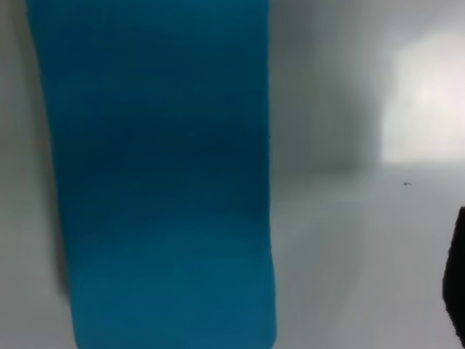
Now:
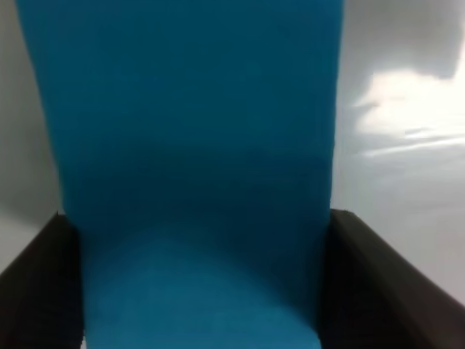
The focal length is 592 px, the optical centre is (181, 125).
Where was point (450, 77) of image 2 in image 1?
out of view
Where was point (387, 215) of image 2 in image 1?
out of view
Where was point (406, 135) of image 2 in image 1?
out of view
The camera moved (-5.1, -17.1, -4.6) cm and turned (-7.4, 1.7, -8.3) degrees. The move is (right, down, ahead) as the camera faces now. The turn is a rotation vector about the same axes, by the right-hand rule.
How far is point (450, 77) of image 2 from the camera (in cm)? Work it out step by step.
In image 1: out of view, so can't triangulate
Estimated depth ≈ 12.1 cm
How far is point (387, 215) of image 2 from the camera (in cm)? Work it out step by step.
In image 1: out of view, so can't triangulate
Estimated depth ≈ 13.6 cm
